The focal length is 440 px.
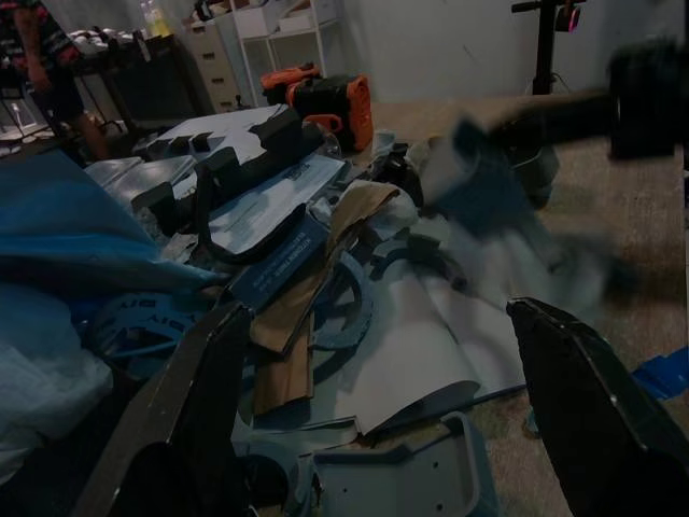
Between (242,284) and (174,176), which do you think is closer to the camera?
(242,284)

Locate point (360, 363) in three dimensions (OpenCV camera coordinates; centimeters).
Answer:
(0.7, 6.1, 24.9)

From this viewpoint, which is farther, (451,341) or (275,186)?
(275,186)

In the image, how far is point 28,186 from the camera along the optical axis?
0.535 ft

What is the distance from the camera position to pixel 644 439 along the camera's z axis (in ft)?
0.212

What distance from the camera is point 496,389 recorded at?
0.228 m

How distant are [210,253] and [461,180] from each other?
0.535 ft

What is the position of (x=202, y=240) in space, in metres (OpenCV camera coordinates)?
(-0.094, -0.010, 0.285)

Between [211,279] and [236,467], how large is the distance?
114mm

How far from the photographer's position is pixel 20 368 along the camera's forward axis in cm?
17.4

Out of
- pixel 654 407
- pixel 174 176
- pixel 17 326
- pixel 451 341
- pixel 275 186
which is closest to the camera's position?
pixel 654 407

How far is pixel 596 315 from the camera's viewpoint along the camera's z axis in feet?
0.842

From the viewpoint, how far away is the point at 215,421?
80 mm

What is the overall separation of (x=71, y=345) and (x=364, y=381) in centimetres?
14.2

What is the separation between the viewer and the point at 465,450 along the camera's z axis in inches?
7.18

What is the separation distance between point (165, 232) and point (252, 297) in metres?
0.099

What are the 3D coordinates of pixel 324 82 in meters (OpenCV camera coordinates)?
(-0.028, -0.212, 0.532)

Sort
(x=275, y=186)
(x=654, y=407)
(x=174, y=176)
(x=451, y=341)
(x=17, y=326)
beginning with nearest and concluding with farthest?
(x=654, y=407)
(x=17, y=326)
(x=451, y=341)
(x=275, y=186)
(x=174, y=176)

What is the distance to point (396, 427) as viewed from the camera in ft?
0.737

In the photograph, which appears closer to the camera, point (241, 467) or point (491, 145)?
point (241, 467)

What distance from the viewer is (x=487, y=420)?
8.66 inches

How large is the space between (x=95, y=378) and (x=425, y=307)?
177 millimetres

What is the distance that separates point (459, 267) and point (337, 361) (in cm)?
9.9
